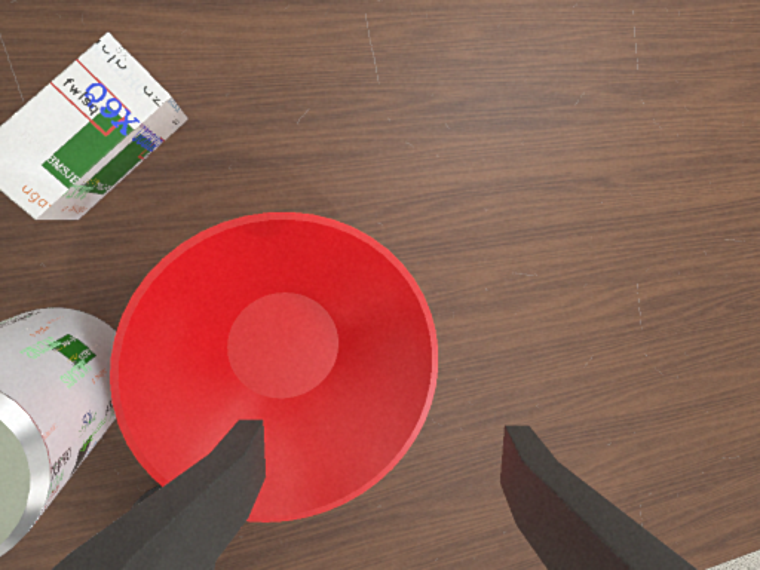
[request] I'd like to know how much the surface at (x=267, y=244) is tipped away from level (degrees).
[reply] 51
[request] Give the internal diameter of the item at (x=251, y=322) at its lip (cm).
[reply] 14.9
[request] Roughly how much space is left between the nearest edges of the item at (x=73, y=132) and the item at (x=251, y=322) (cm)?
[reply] 5.0
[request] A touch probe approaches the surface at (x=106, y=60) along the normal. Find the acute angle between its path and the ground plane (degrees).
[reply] 90
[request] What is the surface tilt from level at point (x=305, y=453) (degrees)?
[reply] 49
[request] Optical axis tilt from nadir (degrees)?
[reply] 16
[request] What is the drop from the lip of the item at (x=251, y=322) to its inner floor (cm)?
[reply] 5.0
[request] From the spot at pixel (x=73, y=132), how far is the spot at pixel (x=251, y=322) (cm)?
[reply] 12.5
